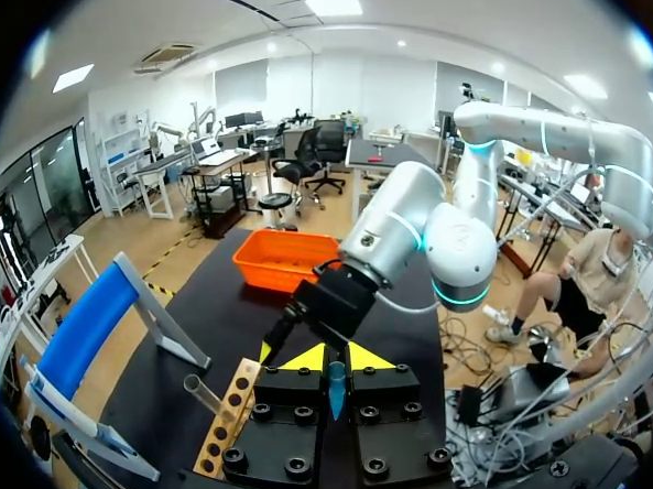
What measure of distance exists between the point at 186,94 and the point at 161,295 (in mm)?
5119

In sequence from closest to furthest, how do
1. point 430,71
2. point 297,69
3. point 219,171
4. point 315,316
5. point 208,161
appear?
point 315,316 → point 219,171 → point 208,161 → point 430,71 → point 297,69

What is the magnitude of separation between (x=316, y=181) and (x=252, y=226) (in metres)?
1.239

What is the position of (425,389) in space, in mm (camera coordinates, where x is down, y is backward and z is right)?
(272, -352, 186)

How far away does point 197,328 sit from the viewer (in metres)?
0.467

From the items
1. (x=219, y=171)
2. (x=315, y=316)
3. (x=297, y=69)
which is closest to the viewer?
(x=315, y=316)

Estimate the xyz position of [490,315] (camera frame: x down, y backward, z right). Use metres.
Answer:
(0.500, -1.335, 1.187)

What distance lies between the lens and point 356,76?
154.98 inches

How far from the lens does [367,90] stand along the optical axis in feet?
13.372

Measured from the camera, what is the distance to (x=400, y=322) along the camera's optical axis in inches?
19.46

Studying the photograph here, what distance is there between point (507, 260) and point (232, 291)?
2.497m

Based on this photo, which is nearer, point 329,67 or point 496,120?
point 496,120

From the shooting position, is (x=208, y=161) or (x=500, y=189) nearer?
(x=208, y=161)

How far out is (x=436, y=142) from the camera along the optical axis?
4.108 m

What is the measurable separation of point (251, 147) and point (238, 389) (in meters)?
2.511

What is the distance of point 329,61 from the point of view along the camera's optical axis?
3831 mm

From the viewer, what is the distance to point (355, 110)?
4364 millimetres

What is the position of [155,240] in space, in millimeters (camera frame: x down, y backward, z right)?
(-78, -2219, -2008)

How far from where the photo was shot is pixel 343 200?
2.855m

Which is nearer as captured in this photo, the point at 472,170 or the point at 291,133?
the point at 472,170

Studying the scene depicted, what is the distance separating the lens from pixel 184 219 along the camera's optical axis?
8.560 ft

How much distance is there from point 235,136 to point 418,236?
5397 mm

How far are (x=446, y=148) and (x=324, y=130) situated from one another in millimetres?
2583
